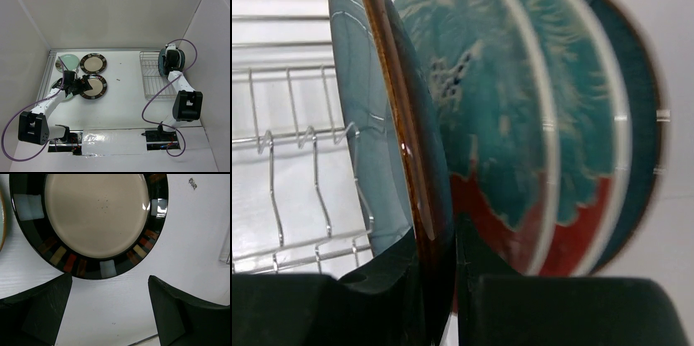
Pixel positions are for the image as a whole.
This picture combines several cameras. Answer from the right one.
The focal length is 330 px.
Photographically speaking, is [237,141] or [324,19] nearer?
[237,141]

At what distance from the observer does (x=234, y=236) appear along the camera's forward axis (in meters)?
0.266

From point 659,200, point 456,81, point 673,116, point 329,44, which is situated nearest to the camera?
point 456,81

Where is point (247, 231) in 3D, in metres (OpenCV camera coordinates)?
(-0.182, 0.049, 0.269)

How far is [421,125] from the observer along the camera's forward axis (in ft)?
0.322

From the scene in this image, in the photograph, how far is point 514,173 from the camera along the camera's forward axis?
0.163 meters

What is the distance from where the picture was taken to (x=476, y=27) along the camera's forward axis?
17.2cm

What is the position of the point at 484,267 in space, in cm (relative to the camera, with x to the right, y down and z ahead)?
(0.6, 2.4, 8.3)

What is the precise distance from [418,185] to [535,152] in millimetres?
65

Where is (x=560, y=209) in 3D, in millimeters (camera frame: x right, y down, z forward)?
(51, 19, 170)

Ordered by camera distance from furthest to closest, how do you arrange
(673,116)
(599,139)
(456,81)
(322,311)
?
(673,116) > (456,81) > (599,139) > (322,311)

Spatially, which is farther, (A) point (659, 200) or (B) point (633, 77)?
(A) point (659, 200)

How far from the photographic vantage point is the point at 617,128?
137 mm

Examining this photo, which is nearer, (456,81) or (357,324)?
(357,324)

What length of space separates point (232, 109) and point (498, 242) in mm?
265

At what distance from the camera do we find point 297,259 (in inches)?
10.88

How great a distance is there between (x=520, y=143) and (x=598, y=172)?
3.7cm

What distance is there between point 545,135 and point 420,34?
0.130 metres

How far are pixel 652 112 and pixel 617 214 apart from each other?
51 mm

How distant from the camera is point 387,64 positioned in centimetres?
9.5

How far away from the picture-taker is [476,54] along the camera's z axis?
18.0cm

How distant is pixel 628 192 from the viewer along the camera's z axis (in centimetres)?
15.1

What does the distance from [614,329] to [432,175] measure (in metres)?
0.074
